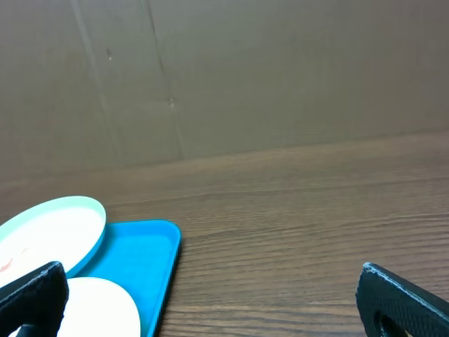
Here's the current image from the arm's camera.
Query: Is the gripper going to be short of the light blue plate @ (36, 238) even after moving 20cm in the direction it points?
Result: Yes.
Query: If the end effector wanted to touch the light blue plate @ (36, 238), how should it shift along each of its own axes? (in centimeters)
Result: left 26.3 / down 21.3 / forward 29.4
